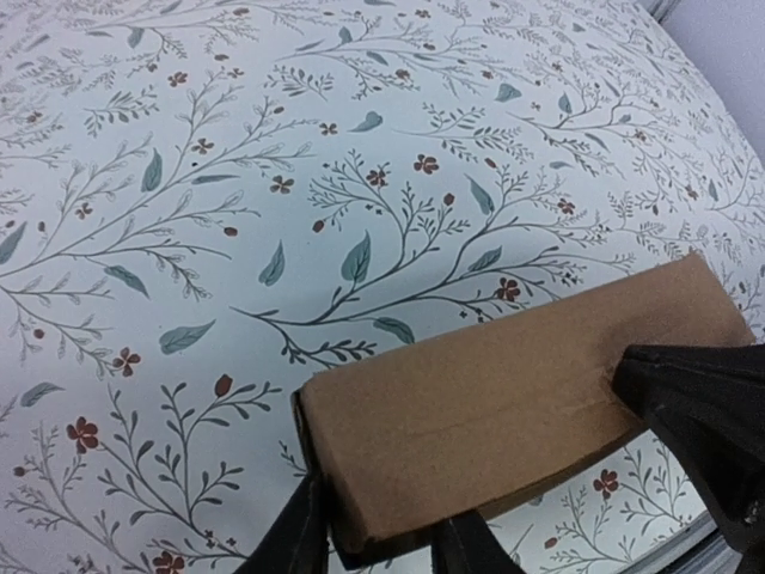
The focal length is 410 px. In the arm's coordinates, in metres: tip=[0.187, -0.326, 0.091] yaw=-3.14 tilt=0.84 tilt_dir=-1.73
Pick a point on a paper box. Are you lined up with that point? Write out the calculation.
Paper box: at (502, 396)
Where the gripper would land, going straight down: (380, 492)
Gap right in the picture ≈ 0.033 m
Gap up in the picture ≈ 0.025 m
Picture right, in the arm's axes = (cos(yaw), sin(yaw)) = (cos(-3.14), sin(-3.14)) = (-1.000, -0.002)
Picture up, in the arm's axes = (-sin(yaw), cos(yaw)) = (0.002, -1.000)
Move = gap right × picture right + gap up × picture up = 0.033 × (-1.000, -0.002) + 0.025 × (0.002, -1.000) = (-0.033, -0.025) m
Goal = tip + move = (0.187, -0.326) + (-0.033, -0.025) = (0.154, -0.351) m
Distance to move = √((-0.033)² + (-0.025)²) = 0.041 m
Lined up (within 0.02 m)? 0.041 ≥ 0.02, so no
